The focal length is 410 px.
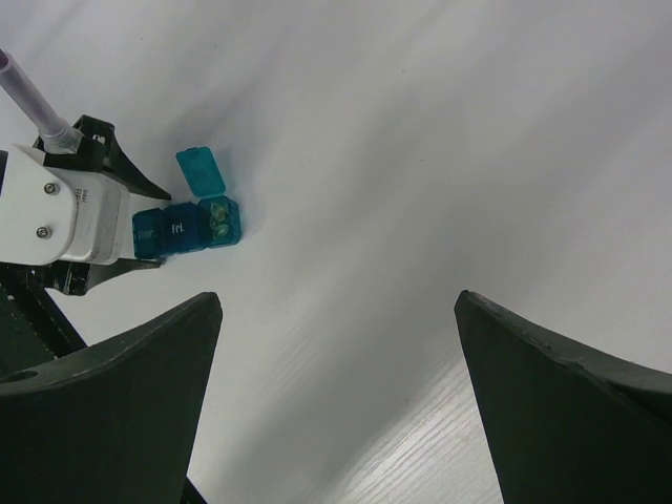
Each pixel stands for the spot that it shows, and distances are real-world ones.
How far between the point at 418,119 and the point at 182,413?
0.904ft

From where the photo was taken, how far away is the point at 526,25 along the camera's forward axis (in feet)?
1.024

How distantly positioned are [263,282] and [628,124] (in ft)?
0.972

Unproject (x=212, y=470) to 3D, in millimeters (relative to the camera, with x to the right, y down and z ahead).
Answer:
(-103, 174, 327)

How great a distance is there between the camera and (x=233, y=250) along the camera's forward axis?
1.114ft

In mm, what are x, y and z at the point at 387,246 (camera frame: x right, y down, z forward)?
(36, -6, 315)

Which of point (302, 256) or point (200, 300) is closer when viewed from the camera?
point (200, 300)

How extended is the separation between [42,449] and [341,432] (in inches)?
10.68

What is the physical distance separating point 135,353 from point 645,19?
389 millimetres

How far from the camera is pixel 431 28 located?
1.069 feet

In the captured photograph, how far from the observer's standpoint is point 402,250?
0.313 meters

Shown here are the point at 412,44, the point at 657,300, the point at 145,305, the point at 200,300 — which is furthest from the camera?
the point at 145,305

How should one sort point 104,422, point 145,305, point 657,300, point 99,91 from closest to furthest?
point 104,422 → point 657,300 → point 145,305 → point 99,91

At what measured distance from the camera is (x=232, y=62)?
356 millimetres

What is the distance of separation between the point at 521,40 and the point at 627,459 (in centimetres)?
33.0

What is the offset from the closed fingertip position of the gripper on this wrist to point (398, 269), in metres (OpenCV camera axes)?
(0.045, -0.006, 0.163)

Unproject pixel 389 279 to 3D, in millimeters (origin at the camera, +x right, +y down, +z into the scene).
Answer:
(37, 19, 313)

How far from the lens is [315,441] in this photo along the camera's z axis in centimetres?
31.2

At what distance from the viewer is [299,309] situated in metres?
0.324

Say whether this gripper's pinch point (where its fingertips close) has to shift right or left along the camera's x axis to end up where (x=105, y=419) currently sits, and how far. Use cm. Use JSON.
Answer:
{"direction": "left", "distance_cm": 4.4}

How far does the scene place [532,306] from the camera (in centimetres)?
29.2

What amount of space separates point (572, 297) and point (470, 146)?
0.433ft

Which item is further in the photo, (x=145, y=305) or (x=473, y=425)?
(x=145, y=305)

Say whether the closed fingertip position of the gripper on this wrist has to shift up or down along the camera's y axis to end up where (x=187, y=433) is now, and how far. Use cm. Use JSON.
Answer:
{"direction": "down", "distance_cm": 3.5}

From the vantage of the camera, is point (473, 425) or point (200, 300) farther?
point (473, 425)

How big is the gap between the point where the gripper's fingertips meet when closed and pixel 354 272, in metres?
0.169

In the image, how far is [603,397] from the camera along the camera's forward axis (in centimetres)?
6.7
